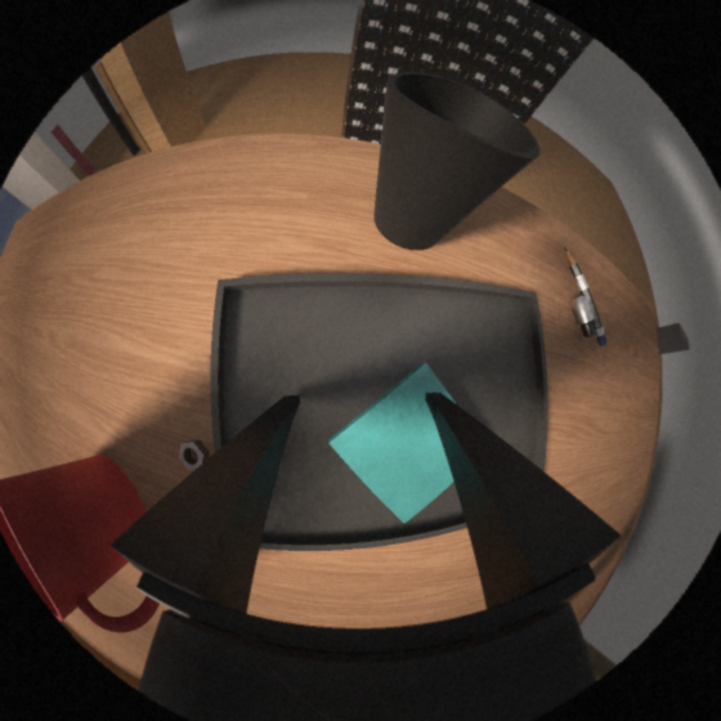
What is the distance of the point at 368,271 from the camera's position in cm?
14.2

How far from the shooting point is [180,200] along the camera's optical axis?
131 mm

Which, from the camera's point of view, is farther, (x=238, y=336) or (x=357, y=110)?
(x=357, y=110)

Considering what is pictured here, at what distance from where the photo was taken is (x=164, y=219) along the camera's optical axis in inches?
5.04

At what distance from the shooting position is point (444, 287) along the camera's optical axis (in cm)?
13.9

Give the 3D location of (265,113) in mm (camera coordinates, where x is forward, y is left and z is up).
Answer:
(1193, 773, 2013)

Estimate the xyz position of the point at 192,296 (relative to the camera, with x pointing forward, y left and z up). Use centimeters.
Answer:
(12.7, 10.5, 4.0)

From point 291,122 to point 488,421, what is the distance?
7.209ft

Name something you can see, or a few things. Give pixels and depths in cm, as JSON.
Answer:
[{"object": "plug", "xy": [583, 316], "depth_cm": 15.0}, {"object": "tray", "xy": [352, 368], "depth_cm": 13.2}, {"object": "cup", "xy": [442, 156], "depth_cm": 6.5}, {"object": "tile", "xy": [399, 446], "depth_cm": 12.1}, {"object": "pencil", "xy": [585, 291], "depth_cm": 16.3}, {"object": "nut", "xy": [188, 456], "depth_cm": 11.4}]

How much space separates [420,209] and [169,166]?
0.240 meters

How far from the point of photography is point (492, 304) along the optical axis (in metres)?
0.148

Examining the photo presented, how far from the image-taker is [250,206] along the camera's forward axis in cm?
13.7

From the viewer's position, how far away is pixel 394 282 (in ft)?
0.434

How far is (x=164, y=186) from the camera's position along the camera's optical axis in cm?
13.0

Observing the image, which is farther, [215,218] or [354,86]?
[354,86]

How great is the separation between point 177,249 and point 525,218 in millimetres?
292

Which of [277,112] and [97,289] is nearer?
[97,289]

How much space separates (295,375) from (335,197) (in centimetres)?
12.3
